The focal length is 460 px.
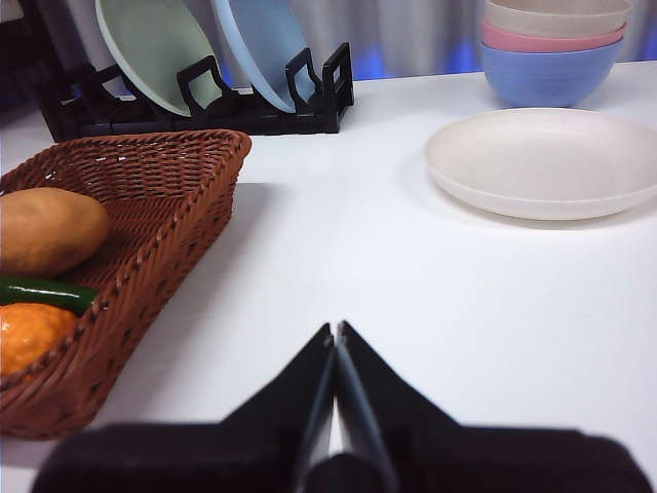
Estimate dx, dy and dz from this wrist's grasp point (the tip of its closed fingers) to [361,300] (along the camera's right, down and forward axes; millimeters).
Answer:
(17, 10, 170)

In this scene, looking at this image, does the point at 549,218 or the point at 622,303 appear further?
the point at 549,218

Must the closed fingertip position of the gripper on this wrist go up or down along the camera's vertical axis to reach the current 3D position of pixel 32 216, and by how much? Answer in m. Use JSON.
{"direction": "up", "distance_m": 0.045}

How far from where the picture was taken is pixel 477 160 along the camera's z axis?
44.9 centimetres

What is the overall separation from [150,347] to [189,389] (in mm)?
48

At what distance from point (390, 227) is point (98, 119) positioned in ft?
1.572

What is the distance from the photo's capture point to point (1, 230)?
292 mm

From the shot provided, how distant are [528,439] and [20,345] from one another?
0.252m

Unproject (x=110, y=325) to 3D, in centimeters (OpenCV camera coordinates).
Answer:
(-10.8, 3.8, 22.2)

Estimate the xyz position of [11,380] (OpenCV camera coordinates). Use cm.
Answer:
(-13.2, 5.5, 18.8)

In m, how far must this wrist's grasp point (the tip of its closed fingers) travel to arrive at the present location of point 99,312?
0.142

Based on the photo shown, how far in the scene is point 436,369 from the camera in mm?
250

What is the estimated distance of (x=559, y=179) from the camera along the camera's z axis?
1.320 ft

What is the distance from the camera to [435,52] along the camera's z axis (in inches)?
28.76

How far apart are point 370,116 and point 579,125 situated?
0.832 feet

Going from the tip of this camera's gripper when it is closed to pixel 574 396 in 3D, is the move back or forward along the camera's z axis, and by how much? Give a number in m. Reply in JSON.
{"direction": "forward", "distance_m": 0.094}

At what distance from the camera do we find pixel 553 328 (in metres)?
0.265

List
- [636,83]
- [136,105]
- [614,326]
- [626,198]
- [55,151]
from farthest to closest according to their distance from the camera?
[136,105], [636,83], [55,151], [626,198], [614,326]

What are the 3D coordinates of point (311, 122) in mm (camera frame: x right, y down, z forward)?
(-31, -151, 572)

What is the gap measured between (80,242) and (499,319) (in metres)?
0.278

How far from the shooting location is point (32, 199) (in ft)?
1.016

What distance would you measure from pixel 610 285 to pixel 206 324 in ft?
0.840

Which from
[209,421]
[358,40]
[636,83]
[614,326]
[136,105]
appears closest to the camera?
[209,421]

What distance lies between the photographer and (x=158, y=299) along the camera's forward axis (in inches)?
11.76

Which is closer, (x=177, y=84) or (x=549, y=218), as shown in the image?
(x=549, y=218)

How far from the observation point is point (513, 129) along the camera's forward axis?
48.0 centimetres
